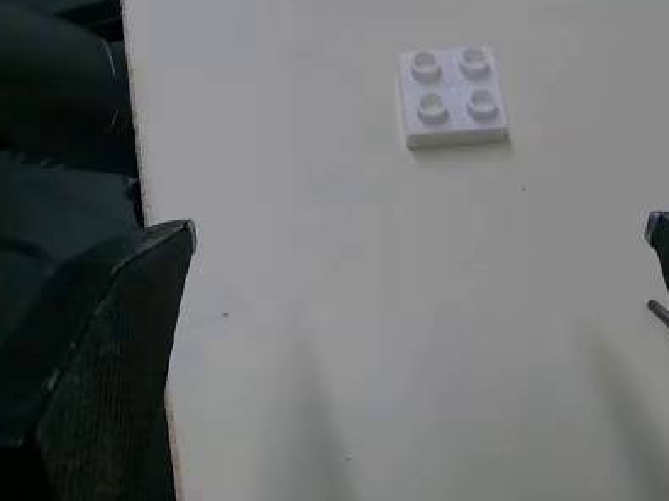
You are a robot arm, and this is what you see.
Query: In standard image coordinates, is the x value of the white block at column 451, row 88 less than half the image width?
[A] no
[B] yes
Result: A
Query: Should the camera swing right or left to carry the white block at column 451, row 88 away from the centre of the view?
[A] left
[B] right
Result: A
